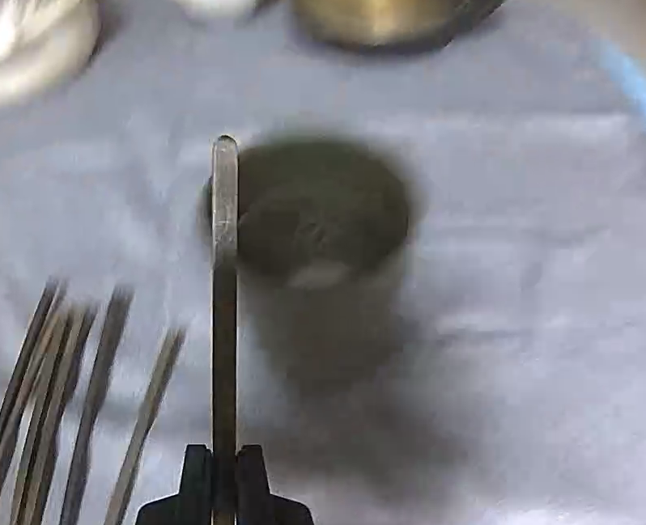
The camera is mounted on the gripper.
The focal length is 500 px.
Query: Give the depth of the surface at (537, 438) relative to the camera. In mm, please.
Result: 227 mm
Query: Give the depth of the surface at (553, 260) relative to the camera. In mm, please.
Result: 290 mm
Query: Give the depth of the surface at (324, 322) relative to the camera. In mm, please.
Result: 270 mm
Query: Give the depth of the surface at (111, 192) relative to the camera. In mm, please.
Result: 339 mm
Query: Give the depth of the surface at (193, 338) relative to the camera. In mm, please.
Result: 267 mm
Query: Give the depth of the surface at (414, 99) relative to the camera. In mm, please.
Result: 382 mm
